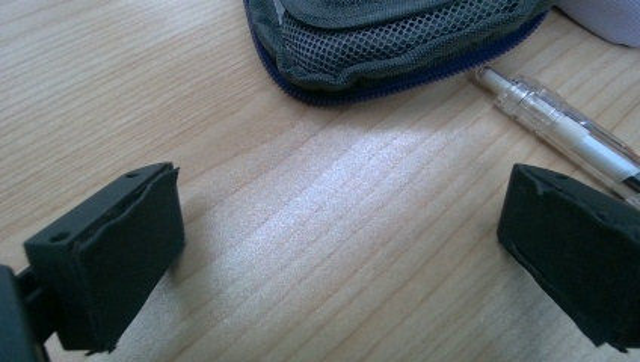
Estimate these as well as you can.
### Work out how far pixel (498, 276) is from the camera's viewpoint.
0.092 metres

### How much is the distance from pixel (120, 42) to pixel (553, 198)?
0.147 metres

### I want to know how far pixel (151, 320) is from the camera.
0.086 metres

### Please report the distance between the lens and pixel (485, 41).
0.102 metres

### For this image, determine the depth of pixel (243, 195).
0.100 metres

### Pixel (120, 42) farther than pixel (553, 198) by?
0.053 metres

